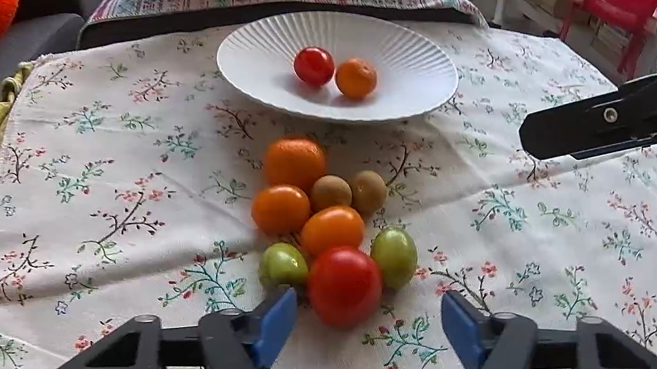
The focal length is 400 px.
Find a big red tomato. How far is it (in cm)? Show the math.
Position in the image: (344, 285)
Edges: (338, 247), (350, 328)
Size in pixels = √((350 − 338)² + (328 − 247)²) = 82 px
Physical size ≈ 4.1 cm
Distance = focal length × physical size / size in pixels = 400 × 4.1 / 82 = 20.0 cm
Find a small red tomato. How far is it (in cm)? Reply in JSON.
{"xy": [314, 65], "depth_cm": 32.9}
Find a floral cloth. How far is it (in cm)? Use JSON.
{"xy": [539, 224], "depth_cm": 27.4}
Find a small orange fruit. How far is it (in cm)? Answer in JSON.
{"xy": [356, 79], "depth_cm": 33.1}
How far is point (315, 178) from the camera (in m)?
0.25
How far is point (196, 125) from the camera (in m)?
0.30
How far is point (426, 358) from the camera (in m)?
0.20
